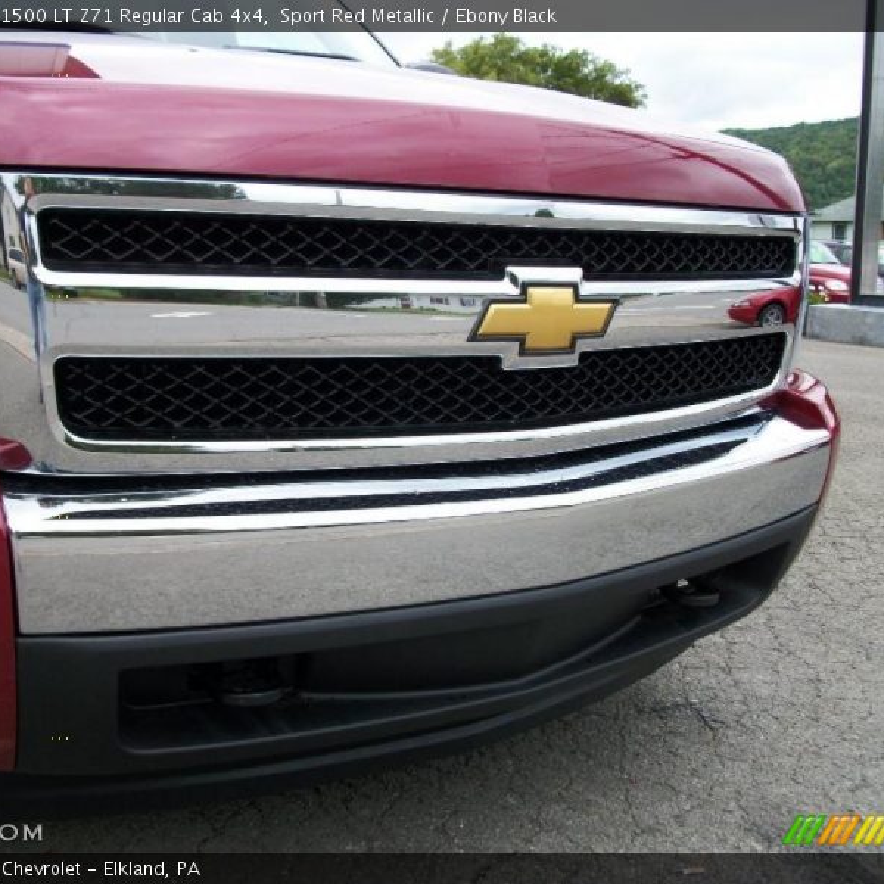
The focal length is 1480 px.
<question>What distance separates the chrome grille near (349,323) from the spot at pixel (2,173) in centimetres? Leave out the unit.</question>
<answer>49</answer>
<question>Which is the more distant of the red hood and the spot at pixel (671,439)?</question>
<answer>spot at pixel (671,439)</answer>
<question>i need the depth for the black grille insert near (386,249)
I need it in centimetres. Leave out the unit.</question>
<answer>199</answer>
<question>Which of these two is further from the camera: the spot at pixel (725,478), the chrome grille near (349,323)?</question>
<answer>spot at pixel (725,478)</answer>
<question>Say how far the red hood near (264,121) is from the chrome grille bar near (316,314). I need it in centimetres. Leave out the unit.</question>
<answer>26</answer>
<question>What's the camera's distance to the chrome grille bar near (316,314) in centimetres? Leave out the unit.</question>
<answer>194</answer>
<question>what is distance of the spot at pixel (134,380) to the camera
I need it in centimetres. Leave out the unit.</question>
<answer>192</answer>
